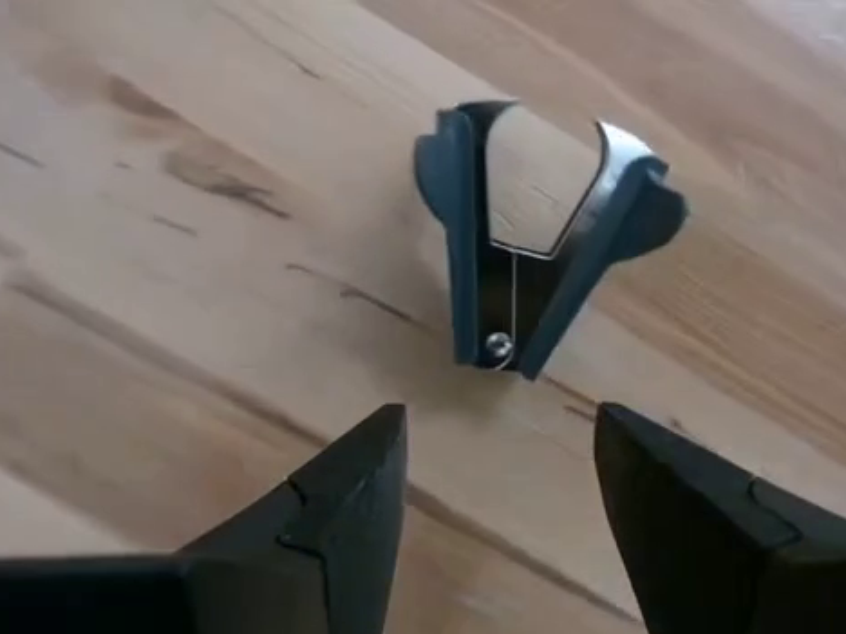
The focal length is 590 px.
Should the arm shift up or down, in the image from its camera, to be aimed at the dark blue staple remover? Up
Sideways, where's the dark blue staple remover compared to the fingertips, in inches? 0.1 in to the right
